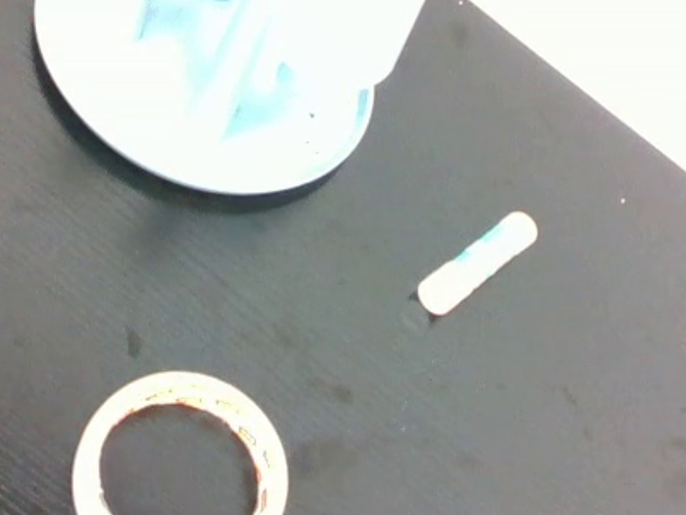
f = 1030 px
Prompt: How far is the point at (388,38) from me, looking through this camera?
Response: ~0.489 m

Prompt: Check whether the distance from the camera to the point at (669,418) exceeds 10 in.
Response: Yes

